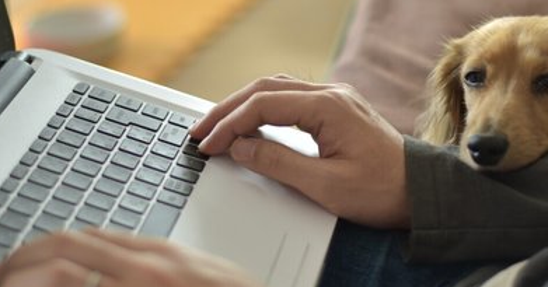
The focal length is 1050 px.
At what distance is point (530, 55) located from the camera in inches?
45.8

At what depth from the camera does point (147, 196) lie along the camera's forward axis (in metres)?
0.85

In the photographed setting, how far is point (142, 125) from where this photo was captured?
0.94m

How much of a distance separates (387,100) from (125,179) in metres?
0.51

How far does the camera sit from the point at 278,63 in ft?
8.26

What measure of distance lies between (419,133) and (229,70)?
129cm

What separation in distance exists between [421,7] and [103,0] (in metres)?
1.58

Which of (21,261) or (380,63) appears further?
(380,63)

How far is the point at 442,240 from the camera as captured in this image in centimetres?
87

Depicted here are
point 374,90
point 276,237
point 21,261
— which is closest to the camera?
point 21,261

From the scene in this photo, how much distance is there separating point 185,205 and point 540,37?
52 centimetres

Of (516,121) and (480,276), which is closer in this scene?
(480,276)

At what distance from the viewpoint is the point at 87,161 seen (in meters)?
0.87

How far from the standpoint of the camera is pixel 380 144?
90 centimetres

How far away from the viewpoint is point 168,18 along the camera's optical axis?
2739 millimetres

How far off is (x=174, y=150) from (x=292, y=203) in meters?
0.12

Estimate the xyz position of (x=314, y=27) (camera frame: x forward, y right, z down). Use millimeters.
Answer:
(2697, 105, -300)

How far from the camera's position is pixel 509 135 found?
105 centimetres

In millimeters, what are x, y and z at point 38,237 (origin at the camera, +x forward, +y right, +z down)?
(737, -165, 66)

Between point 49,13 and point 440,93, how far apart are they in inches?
54.8

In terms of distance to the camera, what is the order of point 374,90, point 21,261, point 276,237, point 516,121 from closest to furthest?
point 21,261 → point 276,237 → point 516,121 → point 374,90

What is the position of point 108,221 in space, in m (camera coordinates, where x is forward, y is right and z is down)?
(0.81, -0.13, 0.06)

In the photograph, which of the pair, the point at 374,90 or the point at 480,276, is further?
the point at 374,90
